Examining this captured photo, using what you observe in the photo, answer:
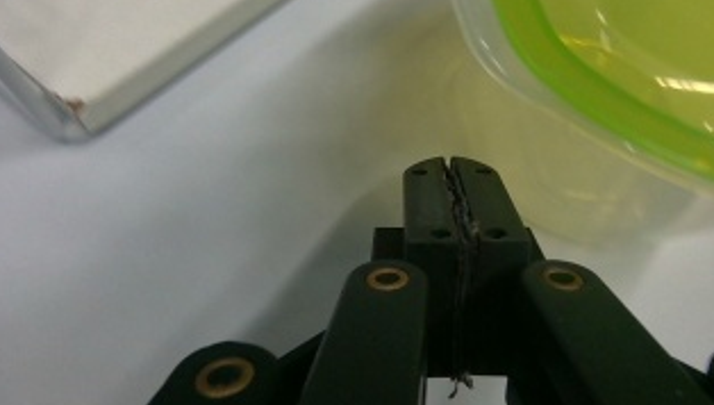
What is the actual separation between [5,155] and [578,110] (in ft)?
0.470

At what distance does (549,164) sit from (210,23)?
9.4 cm

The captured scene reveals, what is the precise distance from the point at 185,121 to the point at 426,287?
87mm

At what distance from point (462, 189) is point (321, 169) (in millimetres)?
46

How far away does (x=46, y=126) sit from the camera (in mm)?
124

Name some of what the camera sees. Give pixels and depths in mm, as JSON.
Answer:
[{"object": "tub", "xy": [690, 48], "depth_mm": 156}]

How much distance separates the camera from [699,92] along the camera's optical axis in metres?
0.147

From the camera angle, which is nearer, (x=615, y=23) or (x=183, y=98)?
(x=183, y=98)

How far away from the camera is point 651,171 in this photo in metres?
0.123

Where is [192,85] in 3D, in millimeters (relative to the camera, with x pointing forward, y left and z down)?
(135, 44, -32)

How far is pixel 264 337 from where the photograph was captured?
10.9 centimetres

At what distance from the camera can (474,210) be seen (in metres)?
0.084

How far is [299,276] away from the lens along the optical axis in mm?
115

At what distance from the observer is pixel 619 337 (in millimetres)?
58

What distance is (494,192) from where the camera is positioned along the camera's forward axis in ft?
0.292

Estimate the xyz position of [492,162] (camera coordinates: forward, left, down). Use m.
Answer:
(0.119, -0.034, -0.010)

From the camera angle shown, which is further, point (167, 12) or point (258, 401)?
point (167, 12)

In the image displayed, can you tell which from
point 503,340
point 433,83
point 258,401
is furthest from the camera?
point 433,83
